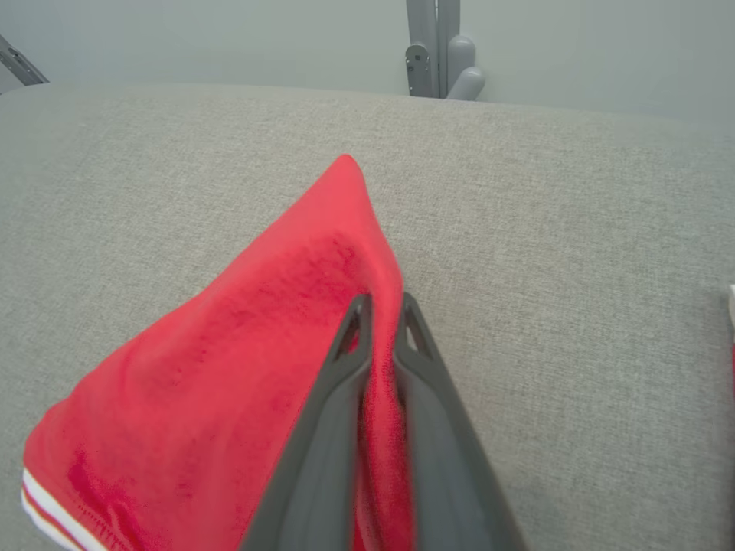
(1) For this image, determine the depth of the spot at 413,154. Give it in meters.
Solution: 0.258m, roughly.
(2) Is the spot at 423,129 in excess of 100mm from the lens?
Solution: Yes.
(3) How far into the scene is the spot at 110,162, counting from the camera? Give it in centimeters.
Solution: Its depth is about 30.9cm.
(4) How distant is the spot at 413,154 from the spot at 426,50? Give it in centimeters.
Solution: approx 35.4cm
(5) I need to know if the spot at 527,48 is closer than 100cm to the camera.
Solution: Yes.
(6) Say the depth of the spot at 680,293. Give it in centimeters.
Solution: Maybe 18.7cm.
